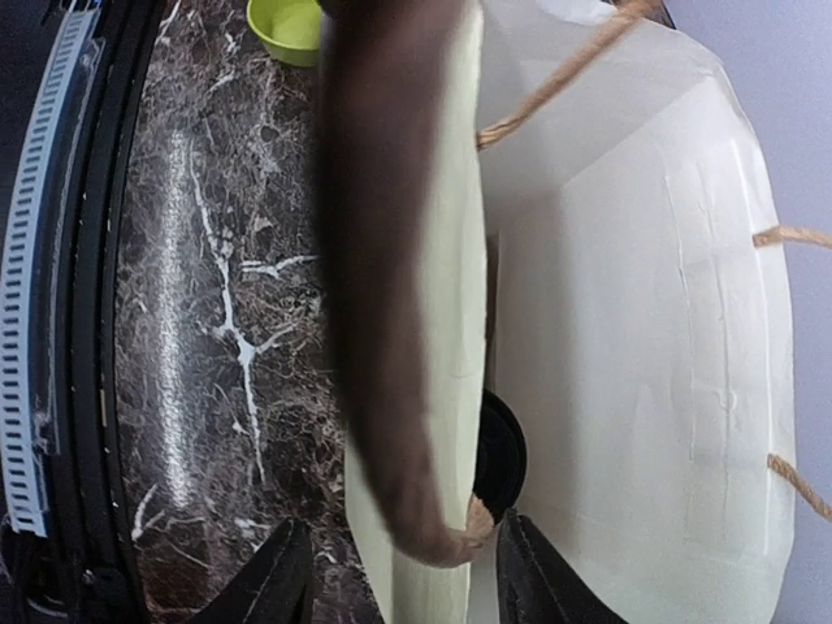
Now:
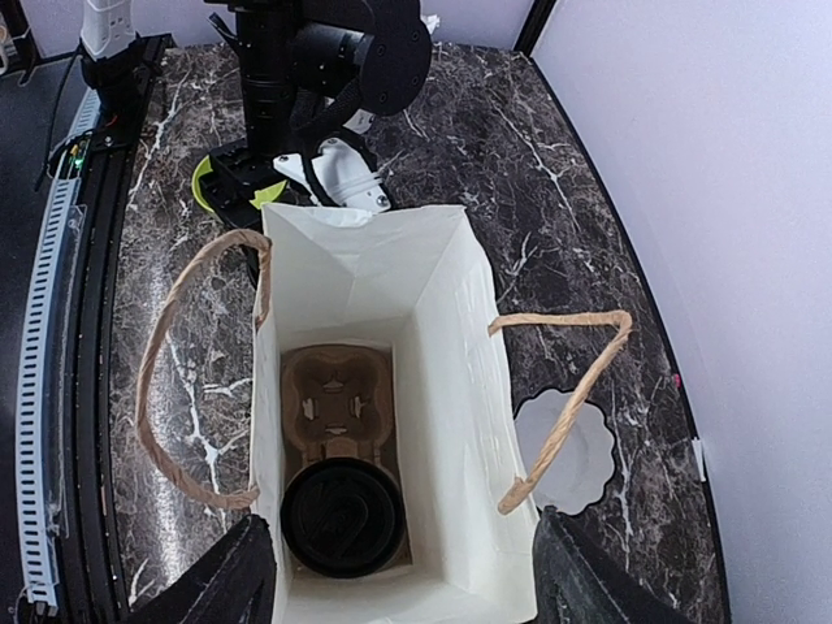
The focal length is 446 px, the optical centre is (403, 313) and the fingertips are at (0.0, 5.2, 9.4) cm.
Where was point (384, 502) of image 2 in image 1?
[509, 449]
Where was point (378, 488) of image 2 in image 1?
[505, 429]
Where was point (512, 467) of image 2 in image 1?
[763, 440]
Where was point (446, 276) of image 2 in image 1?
[647, 152]
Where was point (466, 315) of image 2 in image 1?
[691, 212]
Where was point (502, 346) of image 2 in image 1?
[780, 266]
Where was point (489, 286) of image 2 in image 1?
[757, 180]
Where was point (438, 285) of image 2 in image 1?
[625, 162]
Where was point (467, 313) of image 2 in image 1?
[695, 210]
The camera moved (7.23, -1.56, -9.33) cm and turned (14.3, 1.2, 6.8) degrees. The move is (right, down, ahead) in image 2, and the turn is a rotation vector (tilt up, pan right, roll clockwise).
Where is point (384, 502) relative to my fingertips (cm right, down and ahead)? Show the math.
Same point in image 1: (509, 449)
Lens distortion: small
Without the rotation = (509, 449) rotated by (-14.3, -1.2, -6.8) degrees = (535, 567)
Disparity in x = 535 − 384 = 151 px
Pixels from centre = 535 − 403 = 132 px
Depth = (focal length × move right − pixels from centre × move ahead) ÷ disparity = (446 × 7.23 − 132 × (-9.33)) ÷ 151 = (3224.58 − (-1231.56)) ÷ 151 = 4456.14 ÷ 151 = 29.5 cm
Right of the camera ≈ -1.4 cm
Down from the camera ≈ 13.3 cm
From the fingertips = (right, down, depth) − fingertips = (-1.4, 13.3, 29.5) − (0.0, 5.2, 9.4) = (-1.4, 8.1, 20.1) cm
Between the fingers? no
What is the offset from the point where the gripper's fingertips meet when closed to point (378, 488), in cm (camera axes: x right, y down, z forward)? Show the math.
Same point in image 1: (505, 429)
Lens distortion: small
Without the rotation = (505, 429) rotated by (-14.3, -1.2, -6.8) degrees = (526, 543)
Disparity in x = 526 − 378 = 148 px
Pixels from centre = 526 − 403 = 123 px
Depth = (focal length × move right − pixels from centre × move ahead) ÷ disparity = (446 × 7.23 − 123 × (-9.33)) ÷ 148 = (3224.58 − (-1147.59)) ÷ 148 = 4372.17 ÷ 148 = 29.5 cm
Right of the camera ≈ -1.7 cm
Down from the camera ≈ 12.2 cm
From the fingertips = (right, down, depth) − fingertips = (-1.7, 12.2, 29.5) − (0.0, 5.2, 9.4) = (-1.7, 7.0, 20.1) cm
Between the fingers? no
